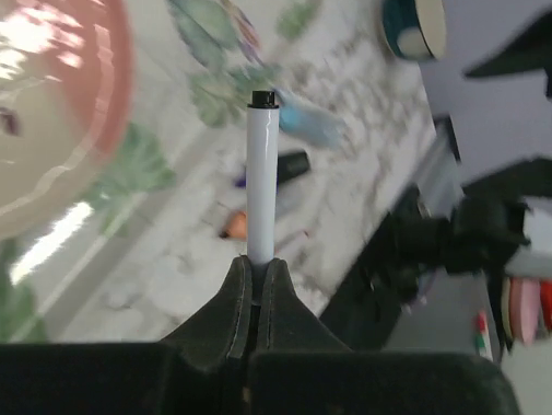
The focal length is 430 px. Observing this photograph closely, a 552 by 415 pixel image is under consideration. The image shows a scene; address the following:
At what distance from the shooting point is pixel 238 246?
1.115 feet

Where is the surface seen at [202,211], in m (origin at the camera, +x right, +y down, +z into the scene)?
(-0.053, 0.003, 0.314)

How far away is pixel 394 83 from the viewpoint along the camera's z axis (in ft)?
1.946

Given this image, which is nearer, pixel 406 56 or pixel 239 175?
pixel 239 175

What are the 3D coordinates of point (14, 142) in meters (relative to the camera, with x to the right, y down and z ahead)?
(-0.126, -0.031, 0.206)

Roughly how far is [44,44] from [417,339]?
0.565 m

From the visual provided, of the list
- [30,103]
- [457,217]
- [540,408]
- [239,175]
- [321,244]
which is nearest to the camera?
[30,103]

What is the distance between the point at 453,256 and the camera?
1.553ft

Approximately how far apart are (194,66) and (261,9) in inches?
4.20

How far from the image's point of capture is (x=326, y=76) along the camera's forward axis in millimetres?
457

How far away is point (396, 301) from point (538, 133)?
0.384 meters

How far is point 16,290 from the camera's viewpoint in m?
0.211

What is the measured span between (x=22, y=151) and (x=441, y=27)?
531mm

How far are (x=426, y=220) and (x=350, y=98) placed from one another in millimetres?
177

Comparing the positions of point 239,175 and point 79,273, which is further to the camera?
point 239,175

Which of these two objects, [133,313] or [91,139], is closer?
[91,139]

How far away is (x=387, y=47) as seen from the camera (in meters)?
0.584

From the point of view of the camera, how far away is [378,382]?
3.2cm

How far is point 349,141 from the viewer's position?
19.20 inches

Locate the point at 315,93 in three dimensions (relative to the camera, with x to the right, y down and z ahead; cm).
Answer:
(4.0, -11.6, 43.8)

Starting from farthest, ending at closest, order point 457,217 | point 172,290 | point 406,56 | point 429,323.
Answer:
point 429,323 > point 406,56 > point 457,217 > point 172,290

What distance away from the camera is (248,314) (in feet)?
0.307

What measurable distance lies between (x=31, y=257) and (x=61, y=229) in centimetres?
2.1
